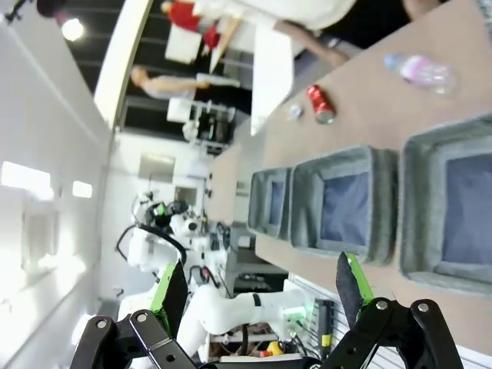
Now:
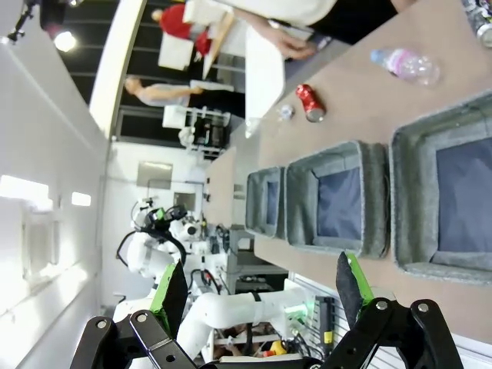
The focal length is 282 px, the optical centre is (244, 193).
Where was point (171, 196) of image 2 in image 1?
[172, 190]
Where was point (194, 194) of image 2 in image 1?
[195, 189]
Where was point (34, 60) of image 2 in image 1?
[41, 48]
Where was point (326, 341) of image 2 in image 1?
[323, 344]
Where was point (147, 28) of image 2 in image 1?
[155, 19]
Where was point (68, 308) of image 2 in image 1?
[65, 300]
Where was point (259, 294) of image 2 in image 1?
[258, 296]
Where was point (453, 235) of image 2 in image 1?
[458, 246]
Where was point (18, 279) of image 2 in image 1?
[17, 269]
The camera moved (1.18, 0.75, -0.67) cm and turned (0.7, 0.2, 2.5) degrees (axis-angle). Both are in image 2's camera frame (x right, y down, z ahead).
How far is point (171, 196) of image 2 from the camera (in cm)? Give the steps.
In image 1: (172, 190)
Lens distortion: small
With the camera's turn undone = (172, 190) rotated by (-0.7, -0.2, -2.5) degrees = (171, 197)
Disparity in y = 197 - 196 = 1 px, too small to triangulate
Depth ~ 598.4 cm
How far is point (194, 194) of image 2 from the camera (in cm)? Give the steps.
In image 1: (195, 189)
Lens distortion: small
With the camera's turn undone = (195, 189) rotated by (-0.7, -0.2, -2.5) degrees = (194, 195)
Disparity in y = 195 - 194 = 1 px, too small to triangulate
Depth ~ 614.9 cm
